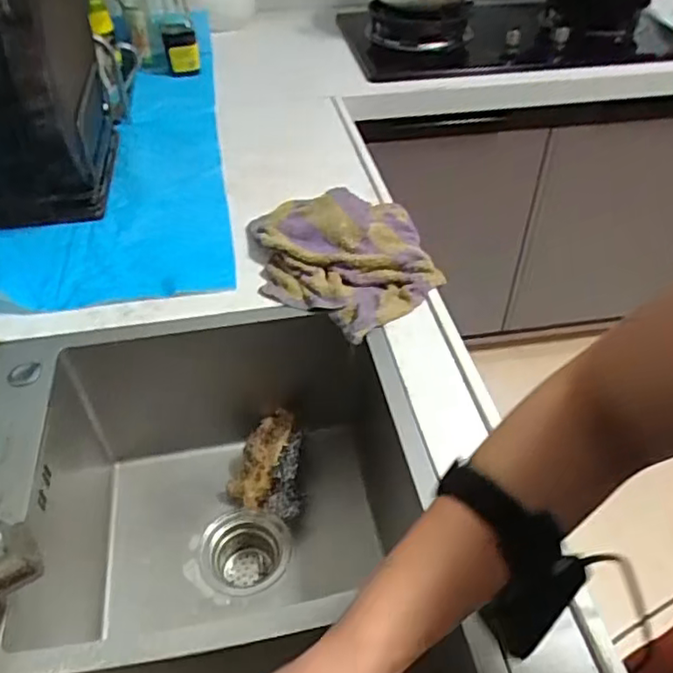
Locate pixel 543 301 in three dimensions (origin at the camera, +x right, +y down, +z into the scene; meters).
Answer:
(0.558, -0.093, 1.648)

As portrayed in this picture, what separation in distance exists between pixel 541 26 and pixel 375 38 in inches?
14.69

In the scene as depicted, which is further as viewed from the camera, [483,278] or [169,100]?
[483,278]

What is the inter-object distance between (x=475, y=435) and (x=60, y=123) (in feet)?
1.956

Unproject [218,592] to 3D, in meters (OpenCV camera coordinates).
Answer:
(-0.135, 0.291, 0.691)

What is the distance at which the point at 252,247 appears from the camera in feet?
2.599

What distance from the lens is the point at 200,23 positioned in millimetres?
1314

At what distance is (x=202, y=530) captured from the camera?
0.751 m

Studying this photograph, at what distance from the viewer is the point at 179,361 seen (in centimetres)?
72.6

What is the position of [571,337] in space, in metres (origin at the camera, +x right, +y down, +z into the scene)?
(0.668, 0.004, 1.736)

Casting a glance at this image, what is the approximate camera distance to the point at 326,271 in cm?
73.6

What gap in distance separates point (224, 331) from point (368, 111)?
648 mm

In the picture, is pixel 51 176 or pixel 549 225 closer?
pixel 51 176

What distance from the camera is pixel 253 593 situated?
0.689 m

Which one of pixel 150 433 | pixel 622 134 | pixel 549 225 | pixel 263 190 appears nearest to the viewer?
pixel 150 433

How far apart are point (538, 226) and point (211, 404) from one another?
1.028 meters

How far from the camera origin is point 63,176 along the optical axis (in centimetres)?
79.4

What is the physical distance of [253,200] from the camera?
0.938m

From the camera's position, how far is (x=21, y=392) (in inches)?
24.74

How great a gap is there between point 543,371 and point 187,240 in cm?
122.9

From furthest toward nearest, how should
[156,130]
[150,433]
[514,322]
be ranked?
[514,322], [156,130], [150,433]

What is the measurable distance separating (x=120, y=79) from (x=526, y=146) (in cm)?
94.5

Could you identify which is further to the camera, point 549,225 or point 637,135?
point 549,225
